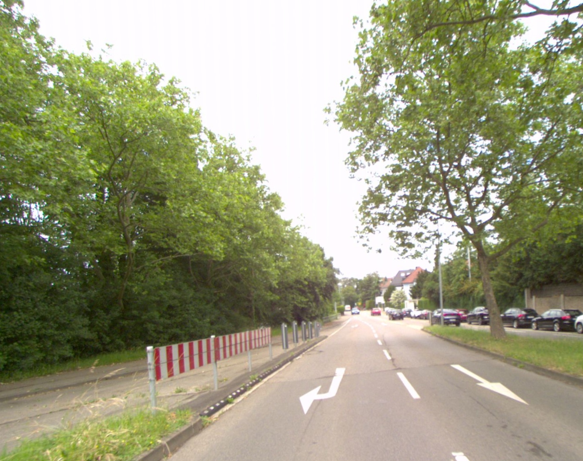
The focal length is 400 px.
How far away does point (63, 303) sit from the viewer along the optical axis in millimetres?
14973

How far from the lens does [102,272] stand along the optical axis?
2341cm

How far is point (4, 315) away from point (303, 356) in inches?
371

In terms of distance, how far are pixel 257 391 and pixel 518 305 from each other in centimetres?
3222

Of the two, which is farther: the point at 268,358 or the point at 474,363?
the point at 268,358

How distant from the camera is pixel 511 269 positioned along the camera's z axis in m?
33.2

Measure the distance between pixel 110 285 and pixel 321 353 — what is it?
11.1m

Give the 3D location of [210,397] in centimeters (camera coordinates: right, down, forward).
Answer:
(-165, 347, 821)

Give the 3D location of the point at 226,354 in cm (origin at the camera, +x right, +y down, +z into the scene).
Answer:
(-142, 282, 908)

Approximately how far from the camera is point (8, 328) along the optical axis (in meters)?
13.0

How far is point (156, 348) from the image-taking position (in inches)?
857

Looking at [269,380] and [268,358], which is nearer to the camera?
[269,380]

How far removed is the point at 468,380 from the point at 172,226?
13.0 m

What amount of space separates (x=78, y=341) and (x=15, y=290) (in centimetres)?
324

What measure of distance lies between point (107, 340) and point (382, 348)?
12.4 m

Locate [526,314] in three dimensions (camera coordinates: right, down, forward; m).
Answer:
(17.22, 5.78, 26.20)

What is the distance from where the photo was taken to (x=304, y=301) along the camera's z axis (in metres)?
40.7

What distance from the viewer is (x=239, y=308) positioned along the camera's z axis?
117 ft

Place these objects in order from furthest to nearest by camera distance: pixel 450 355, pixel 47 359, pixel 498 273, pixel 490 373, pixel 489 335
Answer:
pixel 498 273, pixel 489 335, pixel 47 359, pixel 450 355, pixel 490 373

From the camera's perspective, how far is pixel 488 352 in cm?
1206

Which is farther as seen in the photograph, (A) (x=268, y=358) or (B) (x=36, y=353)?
(A) (x=268, y=358)

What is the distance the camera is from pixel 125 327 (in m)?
20.2

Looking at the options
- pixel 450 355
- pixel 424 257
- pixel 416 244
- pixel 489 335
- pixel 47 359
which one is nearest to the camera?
pixel 450 355
